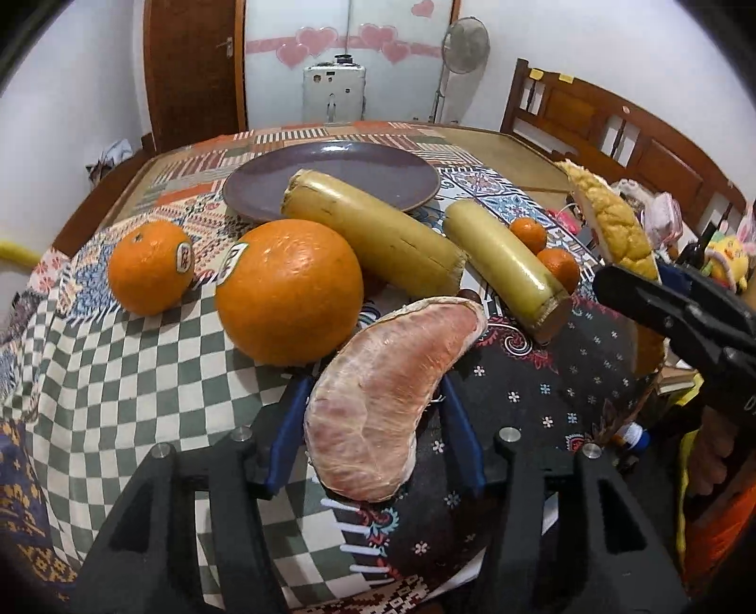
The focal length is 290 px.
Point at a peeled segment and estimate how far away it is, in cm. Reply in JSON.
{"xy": [383, 397], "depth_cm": 10.1}
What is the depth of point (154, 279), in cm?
12.6
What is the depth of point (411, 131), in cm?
110.1
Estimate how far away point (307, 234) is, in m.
0.113
